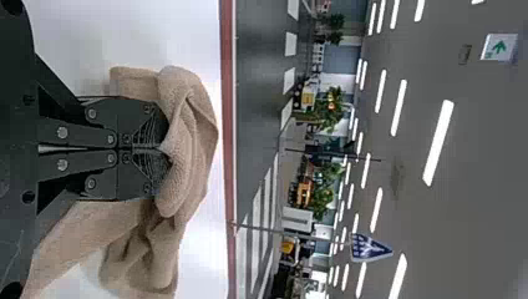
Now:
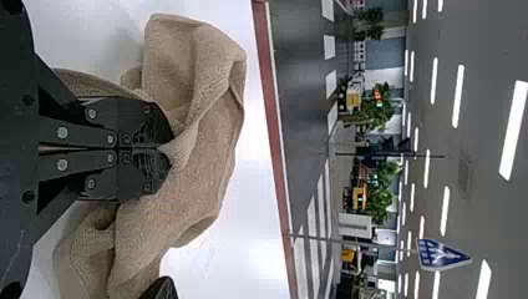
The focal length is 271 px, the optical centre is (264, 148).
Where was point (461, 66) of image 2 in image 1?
[404, 81]
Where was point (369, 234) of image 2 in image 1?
[308, 228]
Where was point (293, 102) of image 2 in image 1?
[250, 94]
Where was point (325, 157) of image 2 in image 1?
[275, 152]
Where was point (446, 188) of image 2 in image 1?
[379, 189]
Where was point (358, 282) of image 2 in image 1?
[293, 272]
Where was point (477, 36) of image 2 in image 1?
[419, 56]
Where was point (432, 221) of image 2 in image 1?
[365, 218]
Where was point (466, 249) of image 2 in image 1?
[389, 244]
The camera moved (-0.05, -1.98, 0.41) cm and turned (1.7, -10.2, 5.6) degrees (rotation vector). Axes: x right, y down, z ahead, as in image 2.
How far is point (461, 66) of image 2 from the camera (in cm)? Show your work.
Match in image 1: (404, 81)
Lens distortion: small
Without the rotation = (404, 81) rotated by (-1.7, 10.2, -5.6) degrees = (462, 65)
Disparity in x = 462 − 461 = 1 px, too small to triangulate
Depth by eye ≈ 525.0 cm
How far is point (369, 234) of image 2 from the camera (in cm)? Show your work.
Match in image 1: (308, 228)
Lens distortion: small
Without the rotation = (308, 228) rotated by (-1.7, 10.2, -5.6) degrees = (369, 234)
Disparity in x = 369 − 369 = 0 px, too small to triangulate
Depth by eye ≈ 714.8 cm
